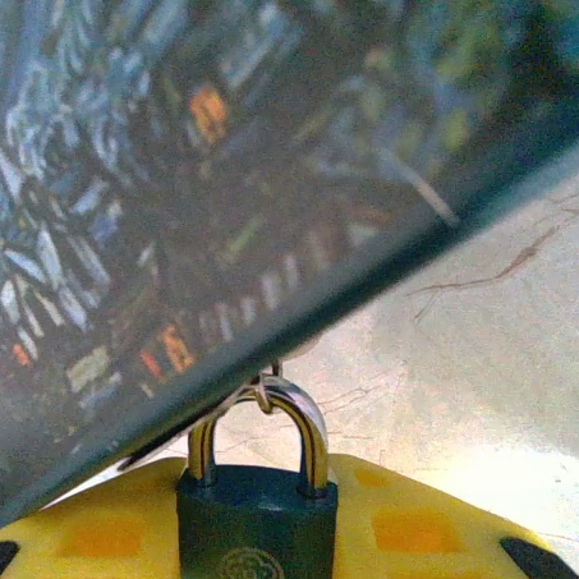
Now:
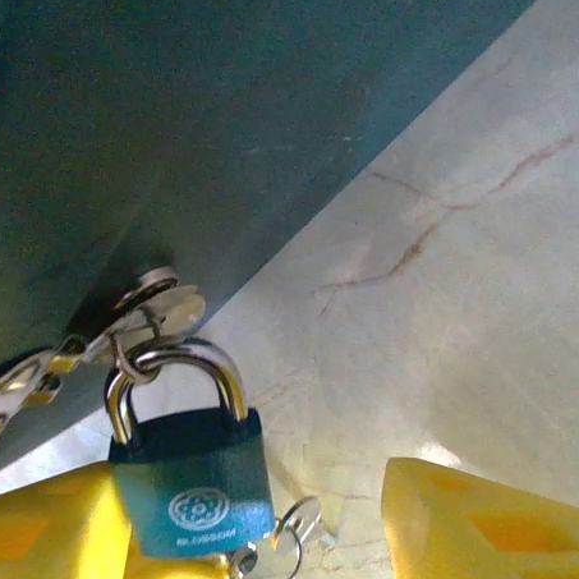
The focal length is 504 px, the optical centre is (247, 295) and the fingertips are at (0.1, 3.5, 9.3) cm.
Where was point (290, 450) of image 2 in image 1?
[366, 456]
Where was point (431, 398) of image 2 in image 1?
[533, 402]
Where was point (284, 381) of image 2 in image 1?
[367, 384]
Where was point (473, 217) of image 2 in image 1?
out of view
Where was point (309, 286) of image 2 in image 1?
[407, 290]
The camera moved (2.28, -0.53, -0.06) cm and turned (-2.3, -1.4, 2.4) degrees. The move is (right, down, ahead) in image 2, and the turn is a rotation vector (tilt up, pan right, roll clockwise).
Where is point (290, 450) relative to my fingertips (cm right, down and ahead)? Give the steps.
In image 1: (366, 456)
Lens distortion: small
Corrected for the turn = (366, 456) rotated by (2.3, 1.4, -2.4) degrees = (384, 430)
Disparity in x = 384 - 290 = 94 px
Pixels from centre = 384 - 247 = 137 px
Depth = (focal length * move right - pixels from centre * move ahead) / disparity = (504 * 2.28 - 137 * (-0.06)) / 94 = (1149.12 - (-8.22)) / 94 = 1157.34 / 94 = 12.3 cm
Right of the camera = (x - centre x) * depth / focal length = (290 - 247) * 12.3 / 504 = 1.0 cm
Down from the camera = (y - centre y) * depth / focal length = (450 - 295) * 12.3 / 504 = 3.8 cm
Offset = (right, down, depth) - fingertips = (1.0, 3.8, 12.3) - (0.1, 3.5, 9.3) = (0.9, 0.3, 3.0) cm
If I closed now, would that point be between the fingertips? no
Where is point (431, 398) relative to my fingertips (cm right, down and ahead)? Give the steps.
In image 1: (533, 402)
Lens distortion: small
Corrected for the turn = (533, 402) rotated by (2.3, 1.4, -2.4) degrees = (551, 370)
Disparity in x = 551 - 431 = 120 px
Pixels from centre = 551 - 247 = 304 px
Depth = (focal length * move right - pixels from centre * move ahead) / disparity = (504 * 2.28 - 304 * (-0.06)) / 120 = (1149.12 - (-18.24)) / 120 = 1167.36 / 120 = 9.7 cm
Right of the camera = (x - centre x) * depth / focal length = (431 - 247) * 9.7 / 504 = 3.5 cm
Down from the camera = (y - centre y) * depth / focal length = (398 - 295) * 9.7 / 504 = 2.0 cm
Offset = (right, down, depth) - fingertips = (3.5, 2.0, 9.7) - (0.1, 3.5, 9.3) = (3.4, -1.5, 0.4) cm
If I closed now, would that point be between the fingertips? maybe
